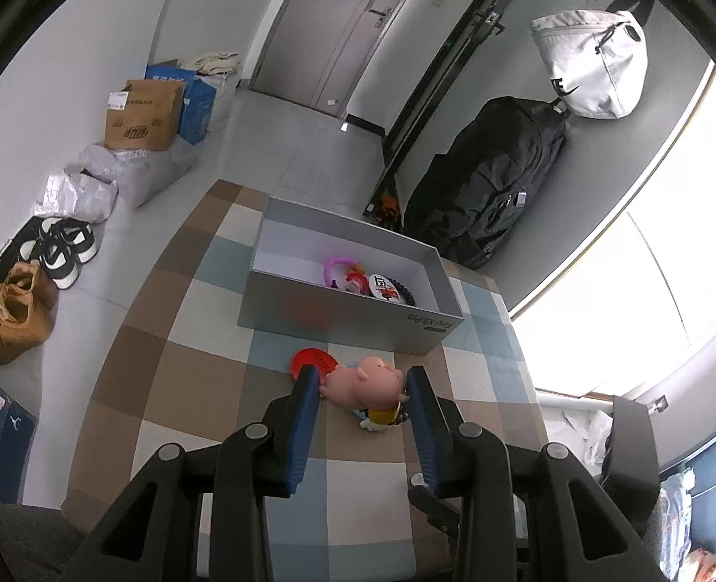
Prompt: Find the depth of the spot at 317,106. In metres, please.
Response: About 2.082 m.

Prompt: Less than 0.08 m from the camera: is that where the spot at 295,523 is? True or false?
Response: False.

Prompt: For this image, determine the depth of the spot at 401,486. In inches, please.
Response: About 7.2 in.

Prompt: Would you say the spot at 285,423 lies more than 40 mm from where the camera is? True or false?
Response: True.

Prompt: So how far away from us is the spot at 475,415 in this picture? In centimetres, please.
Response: About 25.6 cm.

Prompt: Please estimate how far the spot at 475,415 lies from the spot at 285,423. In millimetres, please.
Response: About 238 mm.

